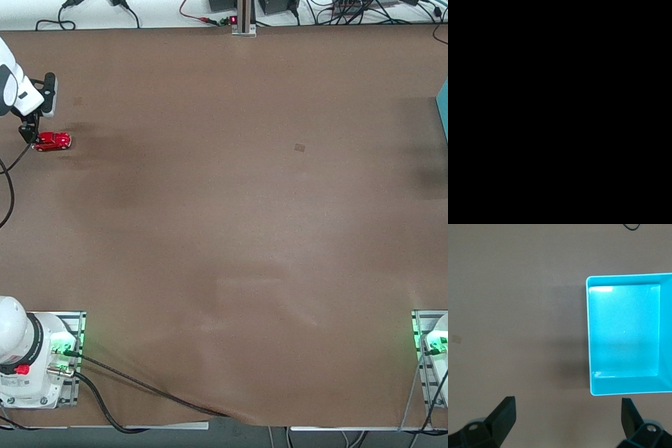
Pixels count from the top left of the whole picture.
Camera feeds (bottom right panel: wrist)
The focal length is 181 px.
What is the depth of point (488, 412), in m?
0.611
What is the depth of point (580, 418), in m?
0.614
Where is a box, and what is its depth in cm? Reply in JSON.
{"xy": [669, 331], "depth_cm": 50.7}
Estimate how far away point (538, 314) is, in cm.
56.4
